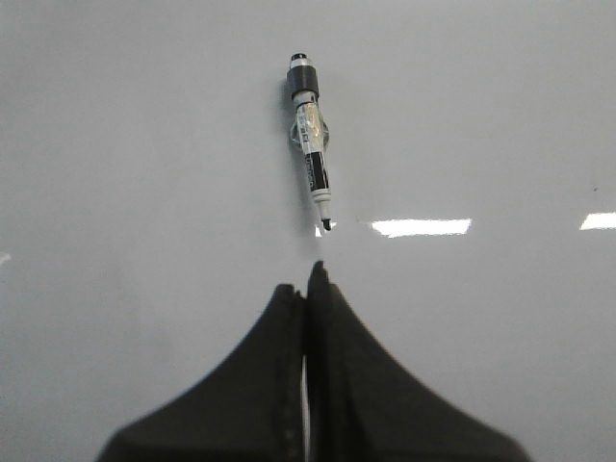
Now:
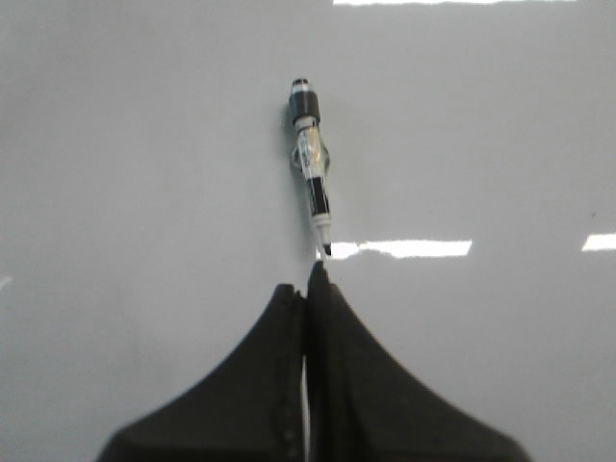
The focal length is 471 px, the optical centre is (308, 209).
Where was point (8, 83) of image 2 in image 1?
[2, 56]
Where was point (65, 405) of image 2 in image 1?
[65, 379]
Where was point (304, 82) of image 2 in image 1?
[303, 56]
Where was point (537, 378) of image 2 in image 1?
[533, 354]
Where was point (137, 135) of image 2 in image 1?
[133, 110]
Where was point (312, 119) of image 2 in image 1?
[310, 94]
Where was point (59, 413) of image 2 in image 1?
[59, 386]
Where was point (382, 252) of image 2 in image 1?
[381, 229]
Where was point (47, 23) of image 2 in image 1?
out of view
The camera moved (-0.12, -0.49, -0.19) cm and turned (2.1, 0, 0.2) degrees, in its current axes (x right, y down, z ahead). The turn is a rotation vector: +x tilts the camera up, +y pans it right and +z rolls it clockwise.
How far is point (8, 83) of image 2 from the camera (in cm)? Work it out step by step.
Same point in image 1: (2, 56)
Lens distortion: small
With the camera's turn undone = (2, 56) rotated by (-2.1, 0, -0.2) degrees = (5, 76)
Disparity in y = 76 - 83 = -7 px, too small to triangulate
Estimated depth ≈ 38.7 cm
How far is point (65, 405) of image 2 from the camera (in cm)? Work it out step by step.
Same point in image 1: (65, 379)
Lens distortion: small
With the camera's turn undone = (65, 379) rotated by (-2.1, 0, -0.2) degrees = (62, 400)
Disparity in y = 400 - 405 = -5 px, too small to triangulate
Estimated depth ≈ 34.6 cm
